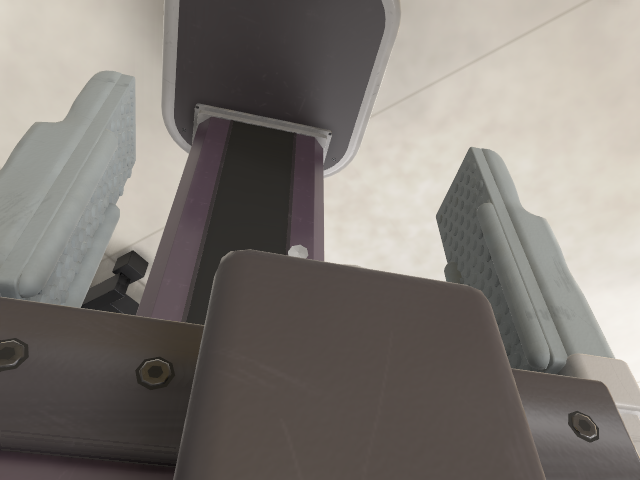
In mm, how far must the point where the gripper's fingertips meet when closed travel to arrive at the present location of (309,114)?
882

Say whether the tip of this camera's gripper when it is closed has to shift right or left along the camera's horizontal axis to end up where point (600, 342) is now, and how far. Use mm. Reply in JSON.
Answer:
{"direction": "right", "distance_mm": 61}

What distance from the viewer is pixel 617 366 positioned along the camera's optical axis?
0.324 feet

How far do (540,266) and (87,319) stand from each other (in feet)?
0.307

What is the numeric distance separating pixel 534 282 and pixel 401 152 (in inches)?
50.30

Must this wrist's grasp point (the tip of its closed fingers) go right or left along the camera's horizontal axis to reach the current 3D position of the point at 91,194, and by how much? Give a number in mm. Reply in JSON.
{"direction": "left", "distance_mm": 41}

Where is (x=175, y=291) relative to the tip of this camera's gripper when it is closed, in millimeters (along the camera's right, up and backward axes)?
(-179, -92, -517)

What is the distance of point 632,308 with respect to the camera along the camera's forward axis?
1780mm

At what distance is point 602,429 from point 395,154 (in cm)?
132.0

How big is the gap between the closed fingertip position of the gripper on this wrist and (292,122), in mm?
892

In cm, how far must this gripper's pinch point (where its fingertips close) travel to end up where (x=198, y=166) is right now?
74.9

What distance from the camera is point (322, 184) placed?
948 mm

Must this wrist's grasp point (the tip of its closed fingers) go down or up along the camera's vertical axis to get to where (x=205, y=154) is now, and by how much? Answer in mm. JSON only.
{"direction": "up", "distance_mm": 121}

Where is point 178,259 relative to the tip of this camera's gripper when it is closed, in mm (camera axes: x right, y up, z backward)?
(-187, -52, -557)

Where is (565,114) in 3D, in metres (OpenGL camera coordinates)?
(0.601, 0.307, -1.286)

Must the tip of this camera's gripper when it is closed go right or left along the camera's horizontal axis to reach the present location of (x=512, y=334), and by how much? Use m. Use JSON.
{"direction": "right", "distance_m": 0.047}

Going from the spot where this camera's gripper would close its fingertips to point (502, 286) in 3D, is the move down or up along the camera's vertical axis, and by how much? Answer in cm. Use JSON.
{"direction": "down", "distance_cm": 3.6}

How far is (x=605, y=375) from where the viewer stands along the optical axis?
9.6 centimetres

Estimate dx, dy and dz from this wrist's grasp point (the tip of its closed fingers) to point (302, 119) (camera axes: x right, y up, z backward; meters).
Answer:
(-0.028, 0.208, -0.862)

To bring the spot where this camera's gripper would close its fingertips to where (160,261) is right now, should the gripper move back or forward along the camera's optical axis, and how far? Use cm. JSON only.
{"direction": "forward", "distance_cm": 56.2}
